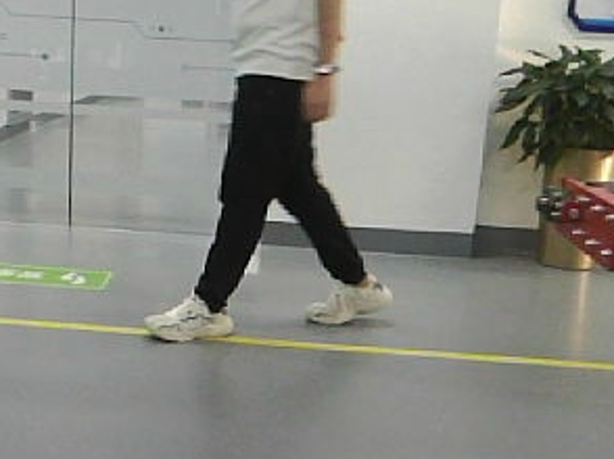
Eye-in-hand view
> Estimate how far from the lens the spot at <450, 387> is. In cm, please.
The depth of the spot at <450, 387> is 293.1 cm.
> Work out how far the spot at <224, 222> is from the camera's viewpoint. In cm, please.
The depth of the spot at <224, 222> is 313.0 cm.
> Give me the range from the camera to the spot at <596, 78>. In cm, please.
The camera is separated from the spot at <596, 78> by 431.9 cm.
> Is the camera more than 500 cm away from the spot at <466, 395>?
No.
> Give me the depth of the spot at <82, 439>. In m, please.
The distance between the lens and the spot at <82, 439> is 2.365 m.
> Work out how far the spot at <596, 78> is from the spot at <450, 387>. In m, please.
The real-world distance between the spot at <596, 78> and the spot at <450, 387> is approximately 1.891 m.
